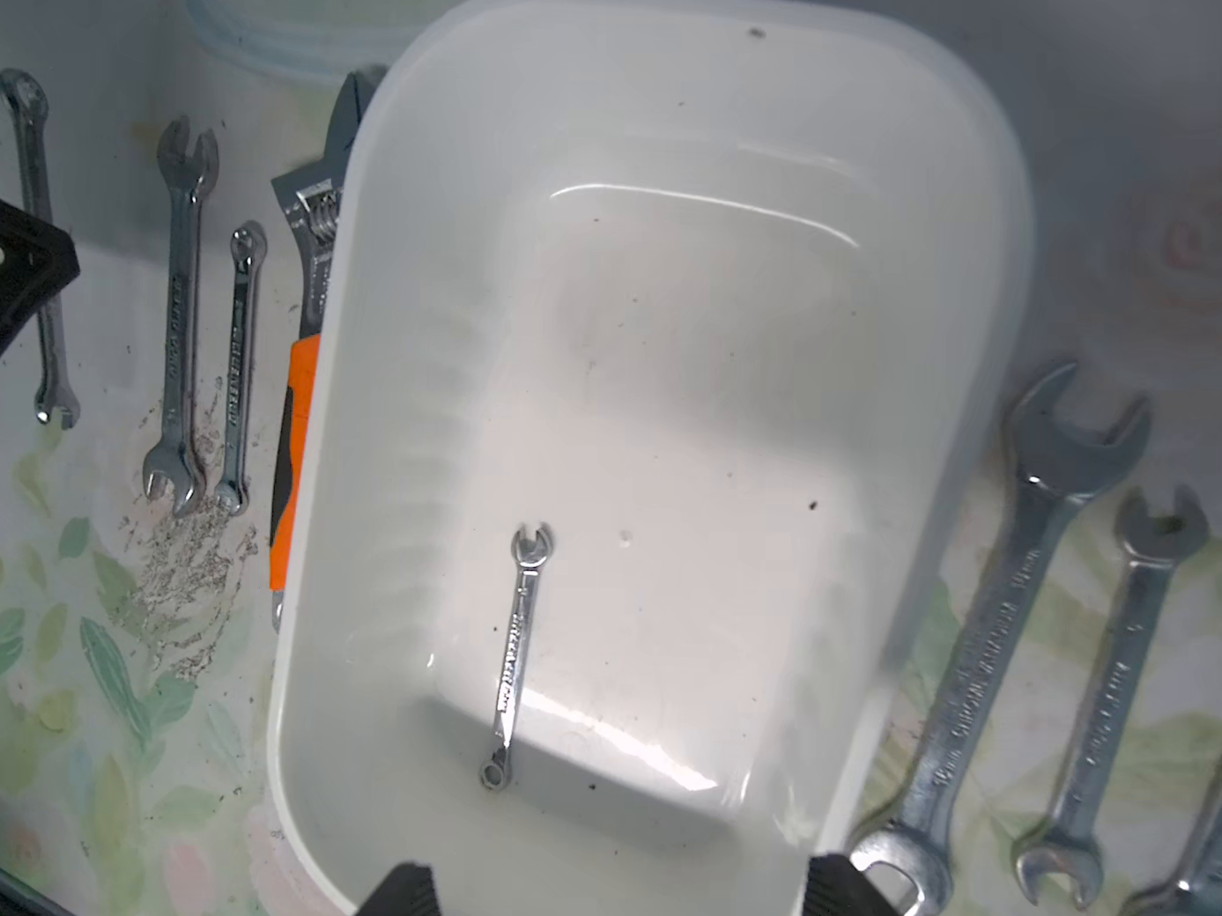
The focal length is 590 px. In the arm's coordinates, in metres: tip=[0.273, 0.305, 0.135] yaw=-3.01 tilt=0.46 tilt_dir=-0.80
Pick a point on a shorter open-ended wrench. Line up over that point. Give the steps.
Shorter open-ended wrench: pixel (529, 549)
Where the gripper would land: (700, 657)
Offset right in the picture ≈ -0.064 m
Offset up in the picture ≈ 0.034 m
Picture right, in the arm's axes = (cos(yaw), sin(yaw)) = (cos(-3.01), sin(-3.01)) = (-0.991, -0.131)
Picture up, in the arm's axes = (-sin(yaw), cos(yaw)) = (0.131, -0.991)
Move = offset right * picture right + offset up * picture up = -0.064 * (-0.991, -0.131) + 0.034 * (0.131, -0.991) = (0.068, -0.025) m
Goal = tip + move = (0.273, 0.305) + (0.068, -0.025) = (0.341, 0.280) m
Length of the move = sqrt(0.068^2 + (-0.025)^2) = 0.072 m
Lined up already (within 0.02 m)? 0.072 >= 0.02, so no
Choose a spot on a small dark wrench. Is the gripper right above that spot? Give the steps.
Small dark wrench: pixel (18, 90)
Where the gripper would land: (700, 657)
Offset right in the picture ≈ -0.299 m
Offset up in the picture ≈ 0.214 m
Picture right, in the arm's axes = (cos(yaw), sin(yaw)) = (cos(-3.01), sin(-3.01)) = (-0.991, -0.131)
Picture up, in the arm's axes = (-sin(yaw), cos(yaw)) = (0.131, -0.991)
Move = offset right * picture right + offset up * picture up = -0.299 * (-0.991, -0.131) + 0.214 * (0.131, -0.991) = (0.324, -0.173) m
Goal = tip + move = (0.273, 0.305) + (0.324, -0.173) = (0.597, 0.132) m
Length of the move = sqrt(0.324^2 + (-0.173)^2) = 0.367 m
Lined up (within 0.02 m)? 0.367 >= 0.02, so no
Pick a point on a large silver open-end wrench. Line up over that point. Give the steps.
Large silver open-end wrench: pixel (1063, 468)
Where the gripper would land: (700, 657)
Offset right in the picture ≈ 0.104 m
Offset up in the picture ≈ 0.062 m
Picture right, in the arm's axes = (cos(yaw), sin(yaw)) = (cos(-3.01), sin(-3.01)) = (-0.991, -0.131)
Picture up, in the arm's axes = (-sin(yaw), cos(yaw)) = (0.131, -0.991)
Move = offset right * picture right + offset up * picture up = 0.104 * (-0.991, -0.131) + 0.062 * (0.131, -0.991) = (-0.095, -0.075) m
Goal = tip + move = (0.273, 0.305) + (-0.095, -0.075) = (0.178, 0.230) m
Length of the move = sqrt((-0.095)^2 + (-0.075)^2) = 0.121 m
Lined up already (within 0.02 m)? 0.121 >= 0.02, so no
